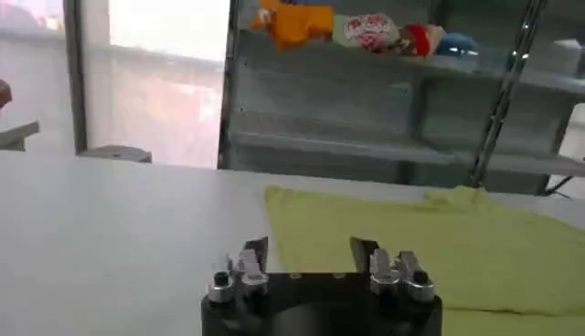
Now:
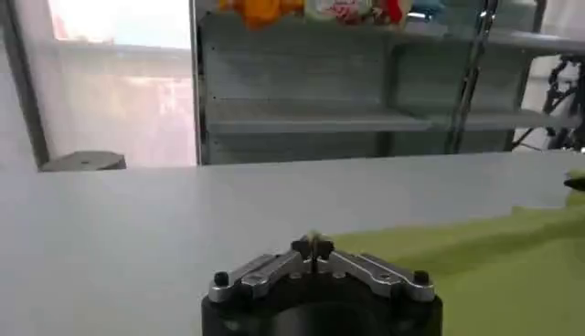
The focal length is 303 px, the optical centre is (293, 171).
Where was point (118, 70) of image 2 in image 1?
[158, 76]
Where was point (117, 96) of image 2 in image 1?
[154, 99]
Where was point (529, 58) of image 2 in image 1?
[571, 104]
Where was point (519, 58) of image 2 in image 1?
[558, 103]
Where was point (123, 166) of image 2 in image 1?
[149, 161]
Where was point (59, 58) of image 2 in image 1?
[110, 61]
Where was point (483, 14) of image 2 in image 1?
[514, 53]
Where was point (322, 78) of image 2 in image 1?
[347, 102]
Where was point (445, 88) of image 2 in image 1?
[474, 124]
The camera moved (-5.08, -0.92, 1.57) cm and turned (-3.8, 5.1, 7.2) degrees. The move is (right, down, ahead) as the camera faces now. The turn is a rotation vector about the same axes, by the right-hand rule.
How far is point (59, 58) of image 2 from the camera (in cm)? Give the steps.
In image 1: (110, 61)
Lens distortion: small
Without the rotation = (110, 61) rotated by (3.8, -5.1, -7.2) degrees = (50, 58)
Parallax in x = 50 - 59 = -9 px, too small to triangulate
Depth: about 126.4 cm
